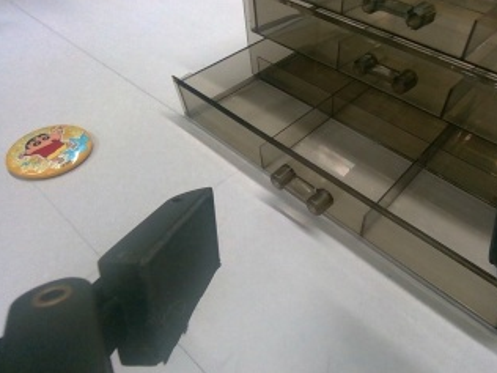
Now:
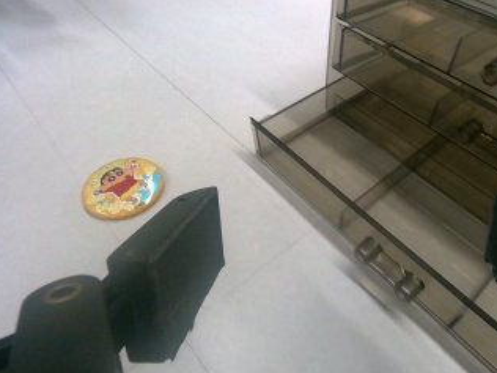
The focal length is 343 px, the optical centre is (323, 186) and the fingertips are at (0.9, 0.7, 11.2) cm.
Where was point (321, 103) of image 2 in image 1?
[246, 66]
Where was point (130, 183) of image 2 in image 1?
[56, 145]
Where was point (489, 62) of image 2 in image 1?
out of view
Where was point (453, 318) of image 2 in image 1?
[361, 225]
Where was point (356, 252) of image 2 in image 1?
[271, 179]
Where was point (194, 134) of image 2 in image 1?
[124, 103]
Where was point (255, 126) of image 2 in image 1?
[178, 84]
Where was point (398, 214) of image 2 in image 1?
[317, 149]
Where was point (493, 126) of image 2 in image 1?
[383, 56]
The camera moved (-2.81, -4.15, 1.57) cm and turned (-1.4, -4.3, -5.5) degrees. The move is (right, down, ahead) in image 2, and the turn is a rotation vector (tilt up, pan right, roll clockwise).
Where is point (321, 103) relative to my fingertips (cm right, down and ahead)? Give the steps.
Same point in image 1: (246, 66)
Lens distortion: small
With the camera's turn undone = (246, 66) rotated by (1.4, 4.3, 5.5) degrees = (284, 53)
Disparity in y = 53 - 103 = -50 px
Pixels from centre = 53 - 186 = -133 px
Depth = (focal length × move down - pixels from centre × move ahead) / disparity = (343 × (-4.15) - (-133) × 1.57) / (-50) = (-1423.45 - (-208.81)) / (-50) = -1214.64 / (-50) = 24.3 cm
Right of the camera = (x - centre x) × depth / focal length = (321 - 323) × 24.3 / 343 = -0.1 cm
Down from the camera = (y - centre y) × depth / focal length = (103 - 186) × 24.3 / 343 = -5.9 cm
Offset = (right, down, depth) - fingertips = (-0.1, -5.9, 24.3) - (0.9, 0.7, 11.2) = (-1.0, -6.6, 13.1) cm
Would closing now pinch that exact spot? no
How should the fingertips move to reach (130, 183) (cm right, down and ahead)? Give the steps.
Same point in image 1: (56, 145)
Lens distortion: small
With the camera's turn undone = (56, 145) rotated by (1.4, 4.3, 5.5) degrees = (99, 116)
Disparity in y = 116 - 183 = -67 px
Pixels from centre = 116 - 186 = -70 px
Depth = (focal length × move down - pixels from centre × move ahead) / disparity = (343 × (-4.15) - (-70) × 1.57) / (-67) = (-1423.45 - (-109.9)) / (-67) = -1313.55 / (-67) = 19.6 cm
Right of the camera = (x - centre x) × depth / focal length = (130 - 323) × 19.6 / 343 = -11.0 cm
Down from the camera = (y - centre y) × depth / focal length = (183 - 186) × 19.6 / 343 = -0.2 cm
Offset = (right, down, depth) - fingertips = (-11.0, -0.2, 19.6) - (0.9, 0.7, 11.2) = (-11.9, -0.9, 8.4) cm
Would closing now pinch that exact spot? no
